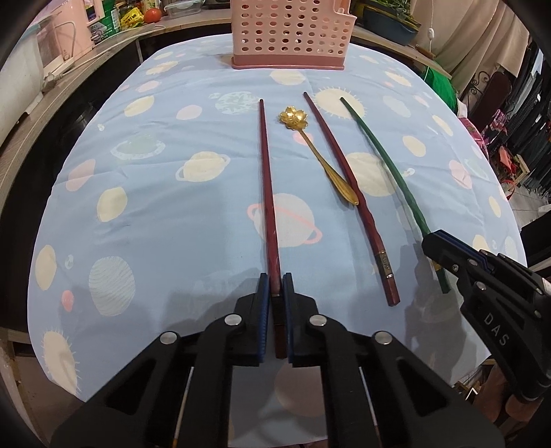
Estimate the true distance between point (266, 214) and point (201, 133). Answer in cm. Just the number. 10.8
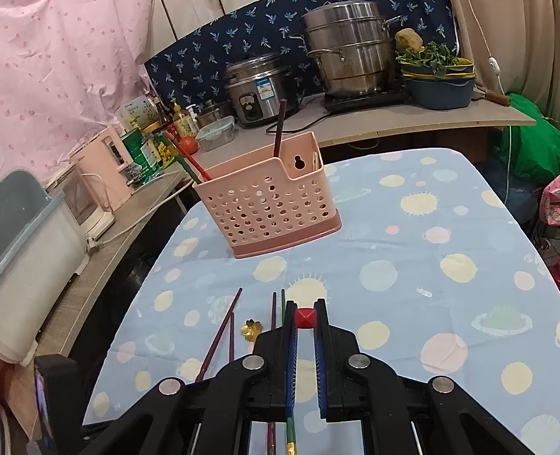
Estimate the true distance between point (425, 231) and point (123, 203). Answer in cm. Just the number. 83.9
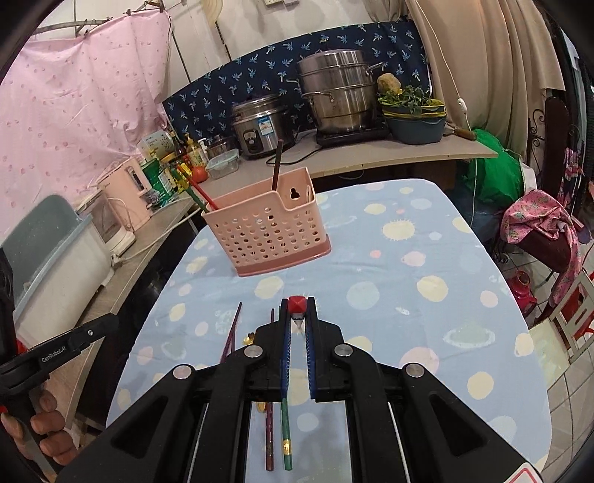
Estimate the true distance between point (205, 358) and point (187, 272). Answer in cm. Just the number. 25.8
